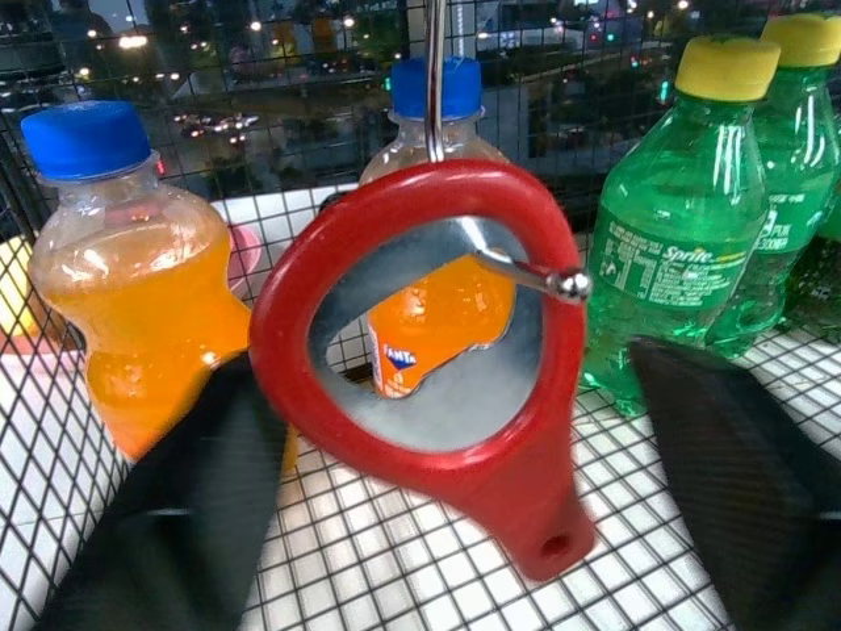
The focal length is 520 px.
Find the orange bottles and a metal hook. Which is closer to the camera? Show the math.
Orange bottles: at (130, 288), depth ≈ 15.4 cm
Metal hook: at (527, 268), depth ≈ 7.3 cm
Depths: 7.3 < 15.4
Answer: metal hook
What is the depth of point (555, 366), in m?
0.080
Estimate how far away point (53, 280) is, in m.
0.152
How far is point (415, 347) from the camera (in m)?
0.214
